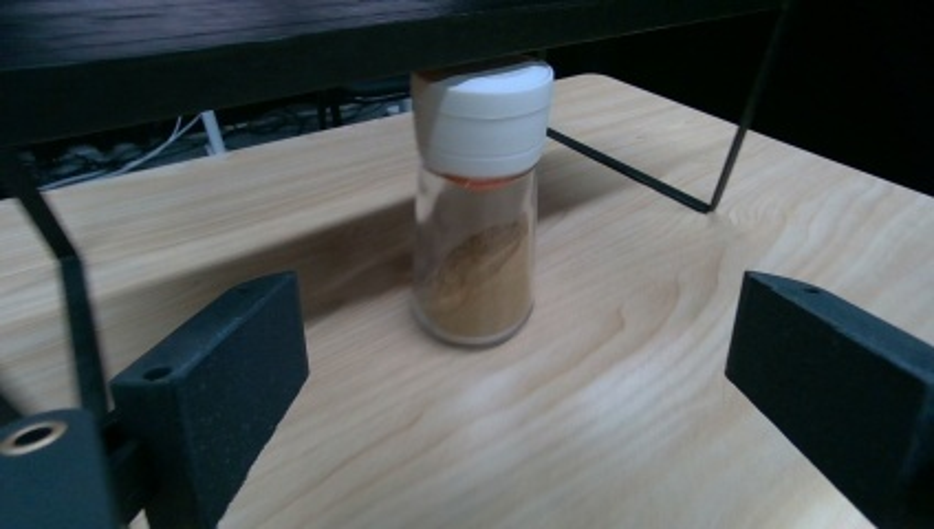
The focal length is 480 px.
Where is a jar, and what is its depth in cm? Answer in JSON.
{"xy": [474, 208], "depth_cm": 24.1}
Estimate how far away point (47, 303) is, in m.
0.305
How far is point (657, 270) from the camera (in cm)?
36.0
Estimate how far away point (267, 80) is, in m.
0.161
